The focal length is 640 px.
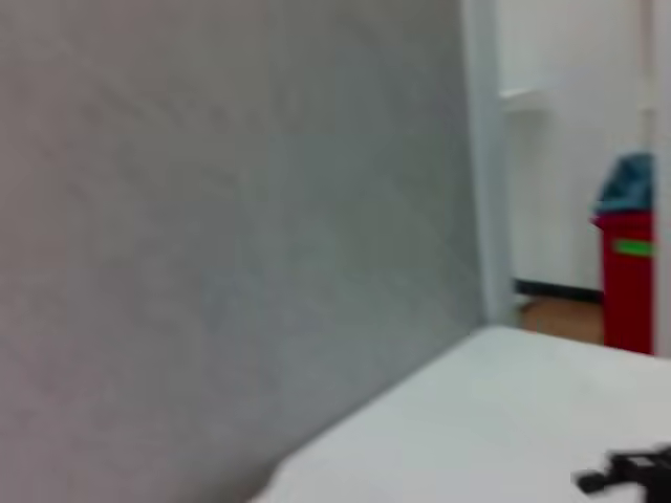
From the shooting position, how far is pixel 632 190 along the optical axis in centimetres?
208.1

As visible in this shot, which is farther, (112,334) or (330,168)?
(330,168)

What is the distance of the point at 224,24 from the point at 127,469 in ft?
1.295

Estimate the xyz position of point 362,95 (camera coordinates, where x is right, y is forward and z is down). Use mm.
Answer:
(37, 710, -176)

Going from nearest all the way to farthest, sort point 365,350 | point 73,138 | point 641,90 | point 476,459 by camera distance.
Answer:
1. point 73,138
2. point 476,459
3. point 365,350
4. point 641,90

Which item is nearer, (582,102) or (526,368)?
(526,368)

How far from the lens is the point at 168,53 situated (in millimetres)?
531

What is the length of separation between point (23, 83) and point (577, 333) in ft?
8.793

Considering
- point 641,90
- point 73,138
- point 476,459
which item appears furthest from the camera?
point 641,90

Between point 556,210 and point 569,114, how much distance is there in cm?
45.3

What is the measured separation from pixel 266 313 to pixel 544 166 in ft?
8.662

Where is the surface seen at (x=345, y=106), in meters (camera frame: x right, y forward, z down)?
(0.018, 0.693, -0.161)

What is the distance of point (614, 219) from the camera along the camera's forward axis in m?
2.025

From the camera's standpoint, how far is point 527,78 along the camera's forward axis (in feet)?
9.652

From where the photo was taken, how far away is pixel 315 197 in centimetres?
67.7

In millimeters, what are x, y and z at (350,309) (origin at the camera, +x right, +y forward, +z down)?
(26, 737, 64)

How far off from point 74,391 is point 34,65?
0.810ft

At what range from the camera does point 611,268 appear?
6.825 ft

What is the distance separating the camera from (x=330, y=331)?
71.5 centimetres

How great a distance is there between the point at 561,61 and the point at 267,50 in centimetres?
251.5

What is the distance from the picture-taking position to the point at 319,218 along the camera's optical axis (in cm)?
68.5

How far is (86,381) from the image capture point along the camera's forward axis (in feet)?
1.676

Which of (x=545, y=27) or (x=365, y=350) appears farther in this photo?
(x=545, y=27)
